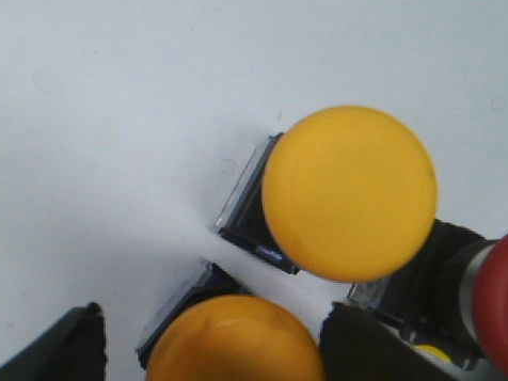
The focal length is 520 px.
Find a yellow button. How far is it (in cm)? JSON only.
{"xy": [349, 188], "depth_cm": 11.1}
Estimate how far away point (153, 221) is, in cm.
18.1
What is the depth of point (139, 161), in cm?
18.1
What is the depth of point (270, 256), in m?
0.16
